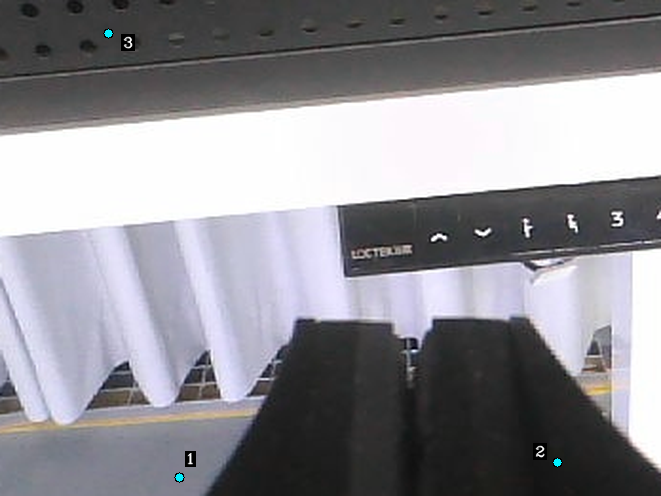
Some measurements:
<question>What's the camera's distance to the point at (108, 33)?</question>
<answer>34.1cm</answer>
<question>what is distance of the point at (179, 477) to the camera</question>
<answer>134.5cm</answer>
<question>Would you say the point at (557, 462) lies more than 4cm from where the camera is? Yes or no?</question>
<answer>yes</answer>
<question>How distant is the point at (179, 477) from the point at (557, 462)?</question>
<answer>131.3cm</answer>
